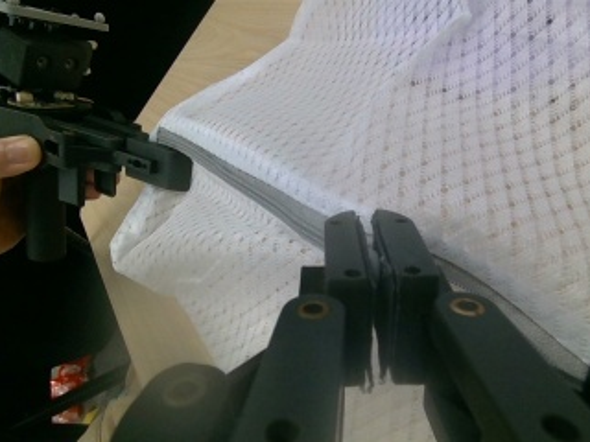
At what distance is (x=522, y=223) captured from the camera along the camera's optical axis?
123 millimetres

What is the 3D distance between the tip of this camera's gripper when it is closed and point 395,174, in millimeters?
56

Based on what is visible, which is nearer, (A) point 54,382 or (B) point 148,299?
(B) point 148,299

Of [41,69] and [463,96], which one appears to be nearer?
[463,96]

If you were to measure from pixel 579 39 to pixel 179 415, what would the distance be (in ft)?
0.550

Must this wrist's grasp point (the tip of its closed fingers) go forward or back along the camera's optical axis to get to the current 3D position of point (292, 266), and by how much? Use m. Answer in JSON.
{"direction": "forward", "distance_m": 0.051}

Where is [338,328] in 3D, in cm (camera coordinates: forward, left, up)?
(6.2, -0.7, -1.7)

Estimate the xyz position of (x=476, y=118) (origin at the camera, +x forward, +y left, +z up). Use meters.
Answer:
(0.158, -0.074, 0.042)

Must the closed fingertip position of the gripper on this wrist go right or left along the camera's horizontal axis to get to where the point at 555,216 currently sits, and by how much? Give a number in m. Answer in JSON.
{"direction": "right", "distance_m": 0.067}

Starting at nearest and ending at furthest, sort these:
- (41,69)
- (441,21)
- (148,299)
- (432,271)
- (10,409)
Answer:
(432,271), (441,21), (41,69), (148,299), (10,409)

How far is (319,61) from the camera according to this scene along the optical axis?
0.234 meters

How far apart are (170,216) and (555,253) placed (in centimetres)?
18.2

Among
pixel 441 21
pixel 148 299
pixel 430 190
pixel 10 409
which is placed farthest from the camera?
pixel 10 409

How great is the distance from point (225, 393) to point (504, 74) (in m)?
0.161

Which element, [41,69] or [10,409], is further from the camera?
[10,409]

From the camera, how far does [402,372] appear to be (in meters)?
0.075

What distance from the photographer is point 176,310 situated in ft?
0.905

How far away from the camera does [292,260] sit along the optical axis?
0.162 meters

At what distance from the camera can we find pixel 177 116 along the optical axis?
217 mm

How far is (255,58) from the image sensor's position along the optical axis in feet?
1.125

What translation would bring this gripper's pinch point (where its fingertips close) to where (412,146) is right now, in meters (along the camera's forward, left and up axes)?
(0.052, -0.030, 0.037)

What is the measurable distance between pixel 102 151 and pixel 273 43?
0.575 ft

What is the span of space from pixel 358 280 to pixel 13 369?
152.8 cm

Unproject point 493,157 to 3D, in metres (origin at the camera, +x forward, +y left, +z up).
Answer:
(0.146, -0.075, 0.024)

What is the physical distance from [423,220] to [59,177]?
0.683 feet

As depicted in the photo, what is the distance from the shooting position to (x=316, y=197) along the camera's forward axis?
0.140 metres

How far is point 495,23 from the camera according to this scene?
0.160 metres
